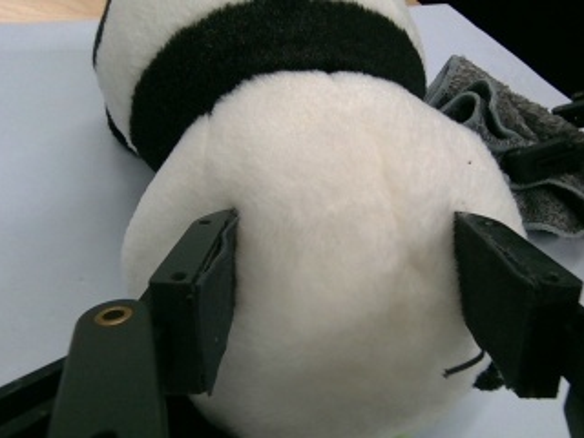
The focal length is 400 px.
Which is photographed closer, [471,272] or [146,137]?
[471,272]

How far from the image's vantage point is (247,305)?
0.113 meters

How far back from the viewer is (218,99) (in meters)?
0.131

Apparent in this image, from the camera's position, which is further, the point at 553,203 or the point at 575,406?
the point at 553,203

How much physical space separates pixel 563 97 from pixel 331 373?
51.8 centimetres

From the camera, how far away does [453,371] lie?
0.411ft

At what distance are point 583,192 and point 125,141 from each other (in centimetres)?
31.4

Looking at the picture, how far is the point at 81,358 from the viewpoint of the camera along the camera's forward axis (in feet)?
0.192

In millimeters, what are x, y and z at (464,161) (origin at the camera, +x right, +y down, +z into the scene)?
(56, -19, 126)

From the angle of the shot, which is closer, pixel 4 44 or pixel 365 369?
pixel 365 369

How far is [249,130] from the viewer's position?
118 millimetres

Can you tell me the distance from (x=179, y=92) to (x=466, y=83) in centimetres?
26.6

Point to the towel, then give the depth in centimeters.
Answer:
(515, 119), 30.1 centimeters

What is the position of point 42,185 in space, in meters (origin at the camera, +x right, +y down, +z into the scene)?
(-0.122, -0.017, 0.199)

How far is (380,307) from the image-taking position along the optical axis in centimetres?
11.4

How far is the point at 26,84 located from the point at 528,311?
0.272 meters

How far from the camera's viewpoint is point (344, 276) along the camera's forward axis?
0.112 meters

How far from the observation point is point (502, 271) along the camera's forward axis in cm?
7.6
